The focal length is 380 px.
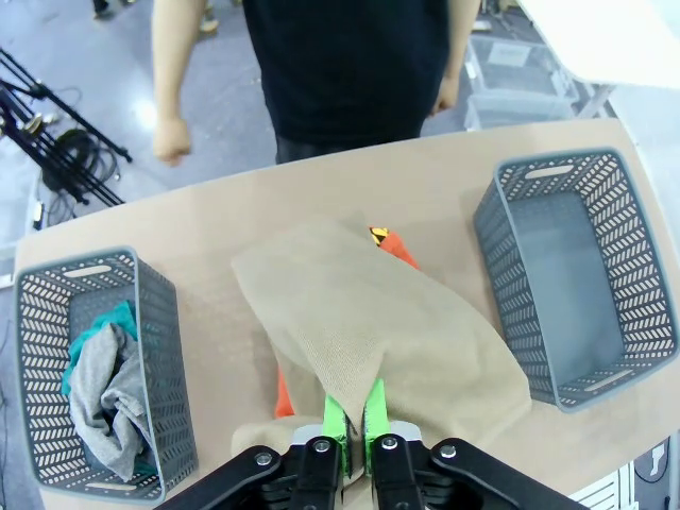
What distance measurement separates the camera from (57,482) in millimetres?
357

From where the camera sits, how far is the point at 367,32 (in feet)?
1.495

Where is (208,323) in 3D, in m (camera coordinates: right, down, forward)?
(-0.188, 0.071, 0.503)

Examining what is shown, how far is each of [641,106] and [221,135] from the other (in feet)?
6.595

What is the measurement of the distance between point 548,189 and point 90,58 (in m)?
2.506

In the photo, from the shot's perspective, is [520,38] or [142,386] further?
[520,38]

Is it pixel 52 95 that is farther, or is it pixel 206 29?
pixel 206 29

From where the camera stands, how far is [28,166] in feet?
4.664

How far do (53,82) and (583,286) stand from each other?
2.768 metres

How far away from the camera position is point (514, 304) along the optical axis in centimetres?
43.9

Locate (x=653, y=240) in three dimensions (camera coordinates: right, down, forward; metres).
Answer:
(0.408, -0.041, 0.390)

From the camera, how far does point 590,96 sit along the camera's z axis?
1.501 meters

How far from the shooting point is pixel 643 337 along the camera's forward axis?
0.432 metres

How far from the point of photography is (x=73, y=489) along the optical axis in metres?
0.347

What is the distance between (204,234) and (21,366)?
0.333m

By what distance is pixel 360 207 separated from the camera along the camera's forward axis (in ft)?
1.764

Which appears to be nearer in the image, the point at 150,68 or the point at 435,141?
the point at 435,141

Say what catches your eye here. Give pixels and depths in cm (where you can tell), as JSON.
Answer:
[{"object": "orange garment", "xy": [395, 244]}, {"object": "black T-shirt", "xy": [356, 64], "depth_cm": 50.5}, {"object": "khaki-tan garment", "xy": [383, 330]}, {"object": "grey garment", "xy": [109, 398], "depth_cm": 36.1}]
